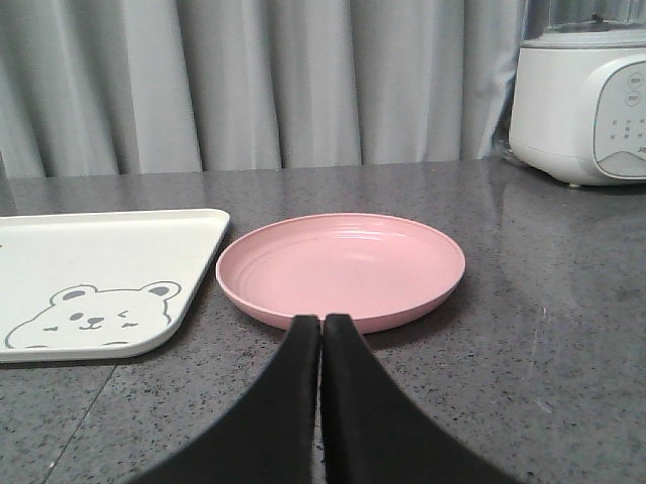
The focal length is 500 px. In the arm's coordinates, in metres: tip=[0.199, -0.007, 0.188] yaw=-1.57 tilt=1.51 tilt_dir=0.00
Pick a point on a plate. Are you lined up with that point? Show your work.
Plate: pixel (382, 269)
Going straight down, the gripper lands: below the picture
Gap right in the picture ≈ 0.048 m
Gap up in the picture ≈ 0.276 m
Picture right, in the arm's axes = (cos(yaw), sin(yaw)) = (cos(-1.57), sin(-1.57)) = (0.001, -1.000)
Picture up, in the arm's axes = (-sin(yaw), cos(yaw)) = (1.000, 0.001)
Move = gap right × picture right + gap up × picture up = 0.048 × (0.001, -1.000) + 0.276 × (1.000, 0.001) = (0.276, -0.048) m
Target = tip + move = (0.199, -0.007) + (0.276, -0.048) = (0.475, -0.055) m
Length of the move = √(0.276² + (-0.048)²) = 0.280 m
Lined up (within 0.02 m)? 0.280 ≥ 0.02, so no
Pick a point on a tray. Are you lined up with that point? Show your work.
Tray: pixel (97, 284)
Going straight down, the gripper lands: below the picture
Gap right in the picture ≈ -0.195 m
Gap up in the picture ≈ 0.275 m
Picture right, in the arm's axes = (cos(yaw), sin(yaw)) = (cos(-1.57), sin(-1.57)) = (0.001, -1.000)
Picture up, in the arm's axes = (-sin(yaw), cos(yaw)) = (1.000, 0.001)
Move = gap right × picture right + gap up × picture up = -0.195 × (0.001, -1.000) + 0.275 × (1.000, 0.001) = (0.275, 0.195) m
Target = tip + move = (0.199, -0.007) + (0.275, 0.195) = (0.474, 0.188) m
Length of the move = √(0.275² + 0.195²) = 0.337 m
Lined up (within 0.02 m)? 0.337 ≥ 0.02, so no
